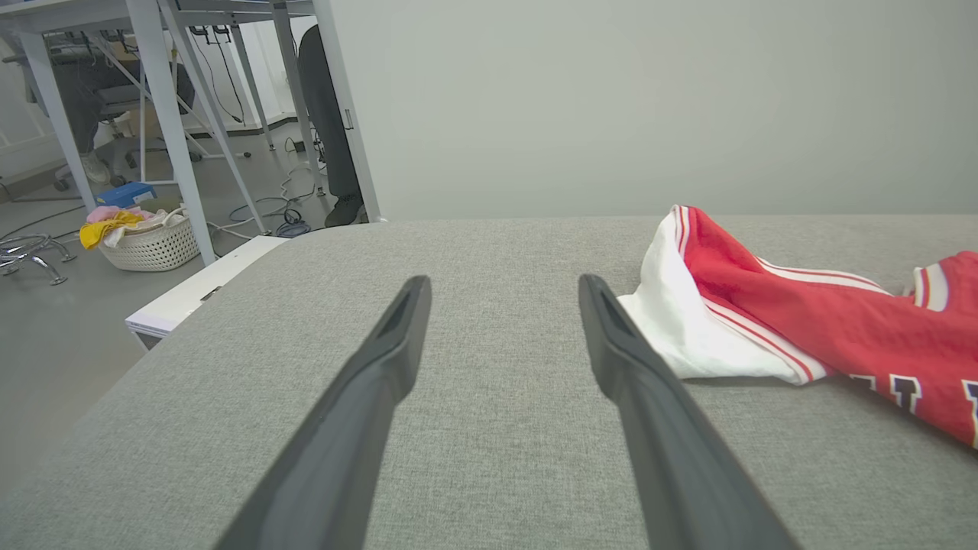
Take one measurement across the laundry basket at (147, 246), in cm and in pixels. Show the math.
Real size ~ 12.5 cm
Edges: (144, 231), (154, 271)
Size in pixels = sqrt((154 - 144)**2 + (271 - 231)**2) = 41 px
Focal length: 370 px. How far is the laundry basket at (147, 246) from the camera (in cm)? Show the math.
Distance = focal length * real size / size in pixels = 370 * 12.5 / 41 = 112.8 cm
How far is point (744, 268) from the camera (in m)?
0.274
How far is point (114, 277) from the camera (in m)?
1.154
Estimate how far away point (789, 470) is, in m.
0.182
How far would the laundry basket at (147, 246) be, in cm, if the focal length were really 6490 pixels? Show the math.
Distance = focal length * real size / size in pixels = 6490 * 12.5 / 41 = 1978.7 cm
